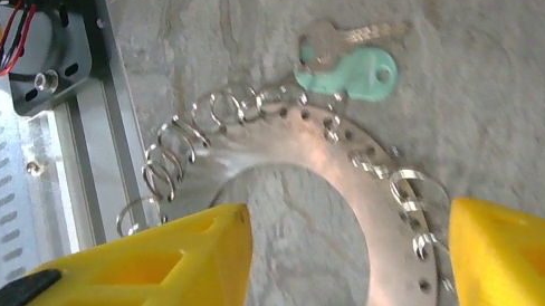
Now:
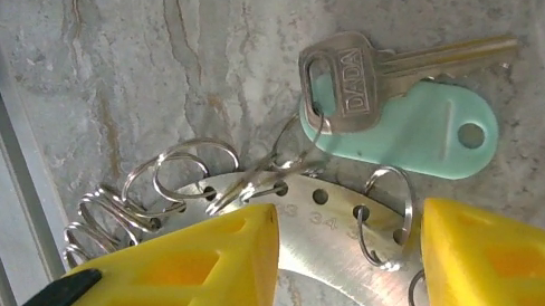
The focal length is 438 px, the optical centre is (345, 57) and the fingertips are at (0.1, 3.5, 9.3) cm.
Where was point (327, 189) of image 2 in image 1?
[309, 110]
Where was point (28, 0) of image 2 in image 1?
[139, 18]
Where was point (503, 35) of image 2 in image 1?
[398, 21]
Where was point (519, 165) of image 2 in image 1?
[408, 90]
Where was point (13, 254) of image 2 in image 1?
[104, 183]
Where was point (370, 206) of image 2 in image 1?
[332, 118]
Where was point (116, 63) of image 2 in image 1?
[188, 51]
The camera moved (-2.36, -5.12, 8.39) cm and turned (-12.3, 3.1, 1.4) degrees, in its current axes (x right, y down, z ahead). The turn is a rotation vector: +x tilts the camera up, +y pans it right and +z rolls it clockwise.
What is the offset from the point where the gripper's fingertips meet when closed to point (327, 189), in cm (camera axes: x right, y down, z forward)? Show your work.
Same point in image 1: (309, 110)
Lens distortion: small
Corrected for the turn = (309, 110) rotated by (12.3, -3.1, -1.4) degrees = (285, 17)
Parallax in y = 17 - 189 = -172 px
Pixels from centre = 17 - 57 = -40 px
Depth = (focal length · move down - pixels from centre · move ahead) / parallax = (438 · (-5.12) - (-40) · 8.39) / (-172) = (-2242.56 - (-335.6)) / (-172) = -1906.96 / (-172) = 11.1 cm
Right of the camera = (x - centre x) · depth / focal length = (327 - 345) · 11.1 / 438 = -0.5 cm
Down from the camera = (y - centre y) · depth / focal length = (189 - 57) · 11.1 / 438 = 3.3 cm
Offset = (right, down, depth) - fingertips = (-0.5, 3.3, 11.1) - (0.1, 3.5, 9.3) = (-0.6, -0.2, 1.8) cm
Between the fingers? no
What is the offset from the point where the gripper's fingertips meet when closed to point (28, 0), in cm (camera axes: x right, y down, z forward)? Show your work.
Same point in image 1: (139, 18)
Lens distortion: small
Corrected for the turn = (139, 18) rotated by (12.3, -3.1, -1.4) degrees = (97, -77)
Parallax in y = -77 - 0 = -77 px
Pixels from centre = -77 - 57 = -134 px
Depth = (focal length · move down - pixels from centre · move ahead) / parallax = (438 · (-5.12) - (-134) · 8.39) / (-77) = (-2242.56 - (-1124.26)) / (-77) = -1118.3 / (-77) = 14.5 cm
Right of the camera = (x - centre x) · depth / focal length = (28 - 345) · 14.5 / 438 = -10.5 cm
Down from the camera = (y - centre y) · depth / focal length = (0 - 57) · 14.5 / 438 = -1.9 cm
Offset = (right, down, depth) - fingertips = (-10.5, -1.9, 14.5) - (0.1, 3.5, 9.3) = (-10.6, -5.4, 5.2) cm
Between the fingers? no
